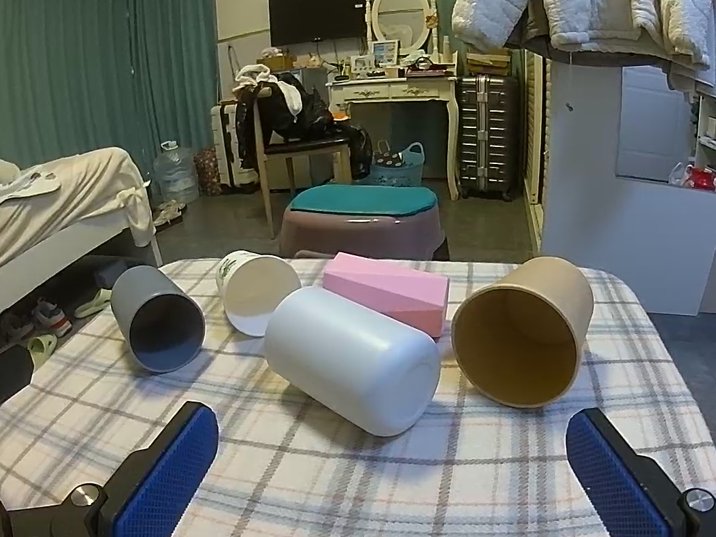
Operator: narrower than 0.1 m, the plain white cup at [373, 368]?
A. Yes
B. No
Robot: A
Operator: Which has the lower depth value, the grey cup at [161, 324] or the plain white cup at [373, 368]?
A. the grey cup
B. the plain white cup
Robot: B
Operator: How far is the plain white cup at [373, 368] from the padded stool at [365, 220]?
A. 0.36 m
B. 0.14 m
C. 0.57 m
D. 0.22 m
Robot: C
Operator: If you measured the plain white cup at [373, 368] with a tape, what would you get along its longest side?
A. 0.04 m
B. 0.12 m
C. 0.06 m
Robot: B
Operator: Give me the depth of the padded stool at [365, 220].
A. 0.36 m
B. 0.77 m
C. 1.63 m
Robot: B
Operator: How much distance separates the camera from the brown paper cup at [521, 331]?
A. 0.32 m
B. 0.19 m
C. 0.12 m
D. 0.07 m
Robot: A
